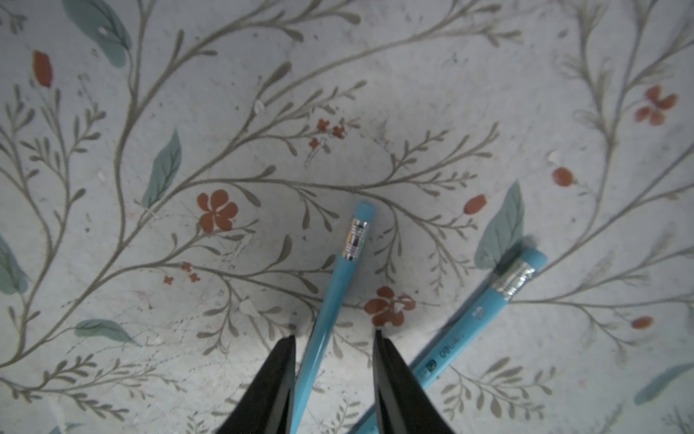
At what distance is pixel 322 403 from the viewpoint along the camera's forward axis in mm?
112

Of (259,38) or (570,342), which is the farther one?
(570,342)

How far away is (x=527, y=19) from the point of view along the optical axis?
2.95 inches

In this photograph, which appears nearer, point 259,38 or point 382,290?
point 259,38

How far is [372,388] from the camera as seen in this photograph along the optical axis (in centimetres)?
11.0

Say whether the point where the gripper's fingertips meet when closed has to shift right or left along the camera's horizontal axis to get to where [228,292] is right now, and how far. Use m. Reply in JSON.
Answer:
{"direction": "left", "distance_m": 0.044}

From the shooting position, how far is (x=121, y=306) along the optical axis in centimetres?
10.1

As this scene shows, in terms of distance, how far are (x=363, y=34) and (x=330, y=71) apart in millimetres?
15

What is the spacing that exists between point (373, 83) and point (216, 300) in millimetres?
98

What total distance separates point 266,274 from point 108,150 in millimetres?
69

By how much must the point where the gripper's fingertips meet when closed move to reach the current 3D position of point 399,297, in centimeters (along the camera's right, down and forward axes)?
(2.5, -1.8, 0.4)

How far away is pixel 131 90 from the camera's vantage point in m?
0.081

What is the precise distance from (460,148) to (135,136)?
11.4cm

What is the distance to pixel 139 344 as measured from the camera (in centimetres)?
10.5

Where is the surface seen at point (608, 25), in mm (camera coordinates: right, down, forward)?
(84, -54, 75)

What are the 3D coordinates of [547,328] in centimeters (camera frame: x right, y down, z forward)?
(8.8, 4.5, 10.1)

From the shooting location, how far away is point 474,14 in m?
0.075

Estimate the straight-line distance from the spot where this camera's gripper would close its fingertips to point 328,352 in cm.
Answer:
1.3

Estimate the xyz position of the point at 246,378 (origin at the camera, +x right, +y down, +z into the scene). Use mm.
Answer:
(-40, 69, 109)

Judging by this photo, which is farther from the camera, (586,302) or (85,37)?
(586,302)

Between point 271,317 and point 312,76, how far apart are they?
8.8cm

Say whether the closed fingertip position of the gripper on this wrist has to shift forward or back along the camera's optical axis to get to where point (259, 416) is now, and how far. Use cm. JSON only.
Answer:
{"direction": "back", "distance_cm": 3.7}

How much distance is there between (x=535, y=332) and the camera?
0.334 ft

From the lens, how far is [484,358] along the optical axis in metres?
0.105
